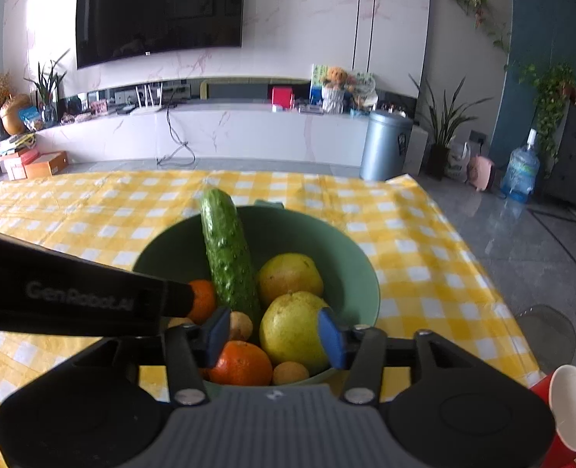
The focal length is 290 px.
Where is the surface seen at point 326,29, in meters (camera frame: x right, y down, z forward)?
(0.256, -1.283, 1.468)

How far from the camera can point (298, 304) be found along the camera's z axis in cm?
20.9

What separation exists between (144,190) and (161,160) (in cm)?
133.3

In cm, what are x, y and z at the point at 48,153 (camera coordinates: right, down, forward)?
(-179.2, -63.8, 156.1)

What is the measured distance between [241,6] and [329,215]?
5.229ft

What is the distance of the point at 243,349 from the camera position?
0.581 ft

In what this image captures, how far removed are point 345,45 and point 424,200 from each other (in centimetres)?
151.5

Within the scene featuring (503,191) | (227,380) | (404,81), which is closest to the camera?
(227,380)

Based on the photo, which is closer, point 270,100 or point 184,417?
point 184,417

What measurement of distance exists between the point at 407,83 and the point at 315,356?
2000 mm

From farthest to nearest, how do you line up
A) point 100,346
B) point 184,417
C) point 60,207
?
point 60,207, point 100,346, point 184,417

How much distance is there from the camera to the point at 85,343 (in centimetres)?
21.9

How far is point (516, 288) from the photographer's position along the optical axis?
92.3 cm

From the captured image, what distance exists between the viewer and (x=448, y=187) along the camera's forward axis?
66.79 inches

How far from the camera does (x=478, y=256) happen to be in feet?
3.579

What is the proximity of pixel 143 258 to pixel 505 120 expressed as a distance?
259.4 cm

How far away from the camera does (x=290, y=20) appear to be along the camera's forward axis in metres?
1.432

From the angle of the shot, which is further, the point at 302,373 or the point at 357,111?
the point at 357,111

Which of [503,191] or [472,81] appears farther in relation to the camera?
[503,191]

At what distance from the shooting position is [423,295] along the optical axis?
30.2 centimetres

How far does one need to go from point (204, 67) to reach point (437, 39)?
1596mm

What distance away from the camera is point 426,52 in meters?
1.519

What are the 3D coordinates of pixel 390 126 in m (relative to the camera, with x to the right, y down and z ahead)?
(0.535, -0.560, 1.361)
